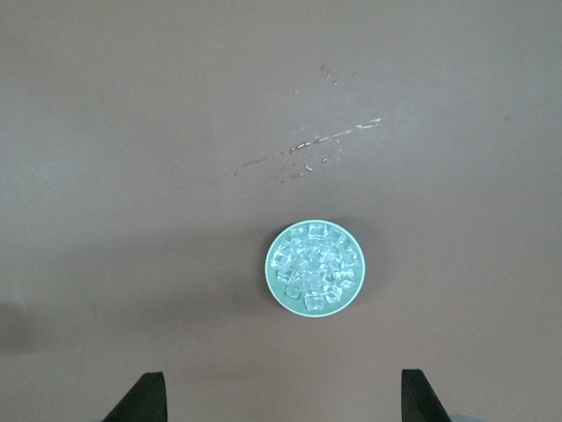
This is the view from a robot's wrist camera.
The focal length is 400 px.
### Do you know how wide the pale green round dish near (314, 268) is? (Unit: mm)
about 136 mm

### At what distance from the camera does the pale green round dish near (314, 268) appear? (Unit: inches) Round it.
about 22 in

